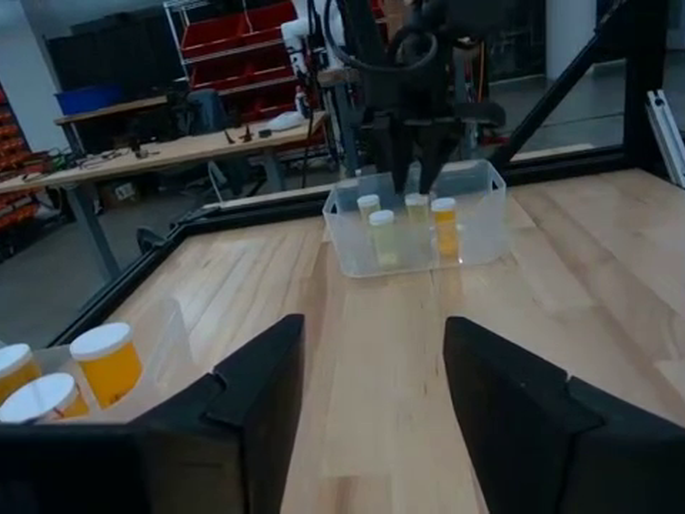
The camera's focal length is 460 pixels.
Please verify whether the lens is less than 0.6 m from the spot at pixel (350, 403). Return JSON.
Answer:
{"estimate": true}
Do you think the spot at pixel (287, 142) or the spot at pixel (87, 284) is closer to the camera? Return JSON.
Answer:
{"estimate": "spot at pixel (287, 142)"}
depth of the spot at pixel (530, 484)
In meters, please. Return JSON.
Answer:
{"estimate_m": 0.070}
